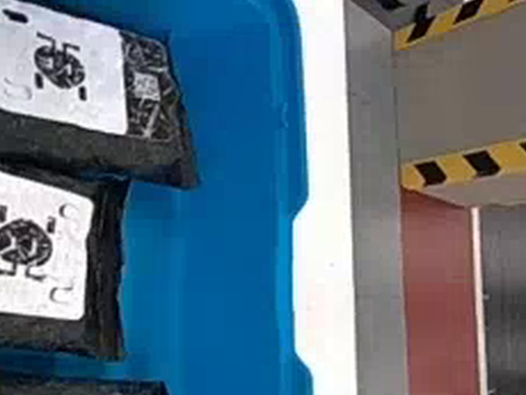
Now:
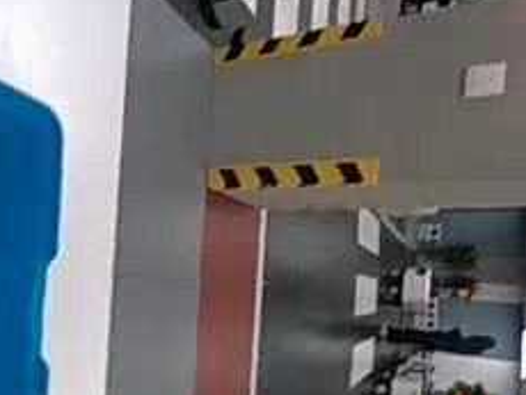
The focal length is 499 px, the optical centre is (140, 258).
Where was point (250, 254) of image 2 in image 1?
[464, 262]
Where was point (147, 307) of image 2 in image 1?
hidden
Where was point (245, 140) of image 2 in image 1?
[448, 125]
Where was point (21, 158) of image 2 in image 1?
[240, 73]
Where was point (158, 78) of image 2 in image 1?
hidden
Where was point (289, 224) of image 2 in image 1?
[511, 224]
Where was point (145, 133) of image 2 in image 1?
hidden
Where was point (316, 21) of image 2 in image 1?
out of view
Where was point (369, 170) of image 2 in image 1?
out of view
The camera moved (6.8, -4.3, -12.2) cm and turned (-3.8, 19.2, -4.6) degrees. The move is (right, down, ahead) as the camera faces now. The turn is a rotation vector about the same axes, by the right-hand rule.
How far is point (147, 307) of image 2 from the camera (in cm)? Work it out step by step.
In image 1: hidden, so can't triangulate
Estimated depth ≈ 208.5 cm
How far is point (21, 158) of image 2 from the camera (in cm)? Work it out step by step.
In image 1: (240, 73)
Lens distortion: small
Without the rotation = (240, 73) rotated by (3.8, -19.2, 4.6) degrees = (88, 39)
Shift in y = 39 − 158 = -119 px
Pixels from centre = 39 − 258 = -219 px
Depth = (focal length × move down − pixels from centre × move ahead) / shift = (499 × (-4.3) − (-219) × (-12.2)) / (-119) = (-2145.7 − 2671.8) / (-119) = -4817.5 / (-119) = 40.5 cm
